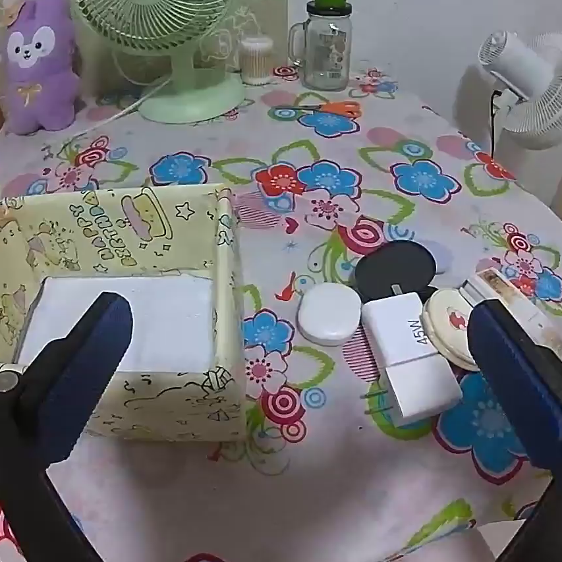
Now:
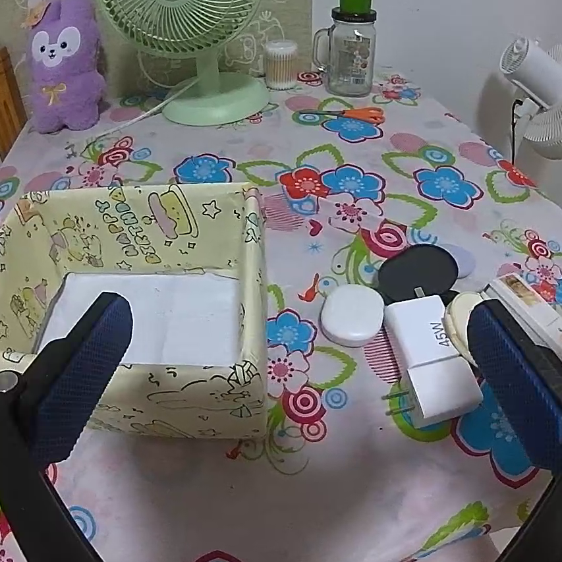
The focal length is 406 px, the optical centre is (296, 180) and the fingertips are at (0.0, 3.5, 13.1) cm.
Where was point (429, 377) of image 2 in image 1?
[408, 375]
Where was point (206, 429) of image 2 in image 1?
[185, 433]
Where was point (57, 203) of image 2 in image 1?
[32, 209]
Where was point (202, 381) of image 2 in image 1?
[177, 387]
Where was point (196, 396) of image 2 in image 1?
[172, 402]
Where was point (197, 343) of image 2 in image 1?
[175, 346]
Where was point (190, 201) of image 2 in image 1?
[163, 204]
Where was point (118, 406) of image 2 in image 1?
[99, 412]
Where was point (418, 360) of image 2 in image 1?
[396, 359]
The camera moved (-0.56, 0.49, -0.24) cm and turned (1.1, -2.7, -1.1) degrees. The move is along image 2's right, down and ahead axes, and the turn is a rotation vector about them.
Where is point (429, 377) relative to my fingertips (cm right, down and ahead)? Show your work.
In image 1: (408, 375)
Lens distortion: too large to triangulate
Estimated depth ≈ 23.6 cm
Right of the camera ≈ 8.8 cm
Down from the camera ≈ 13.0 cm
From the fingertips = (right, down, depth) - fingertips = (8.8, 13.0, 23.6) - (0.0, 3.5, 13.1) = (8.8, 9.5, 10.5) cm
Between the fingers? no
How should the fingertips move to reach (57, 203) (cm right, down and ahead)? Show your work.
In image 1: (32, 209)
Lens distortion: too large to triangulate
Estimated depth ≈ 28.1 cm
Right of the camera ≈ -18.9 cm
Down from the camera ≈ 1.8 cm
From the fingertips = (right, down, depth) - fingertips = (-18.9, 1.8, 28.1) - (0.0, 3.5, 13.1) = (-18.9, -1.7, 15.0) cm
Between the fingers? no
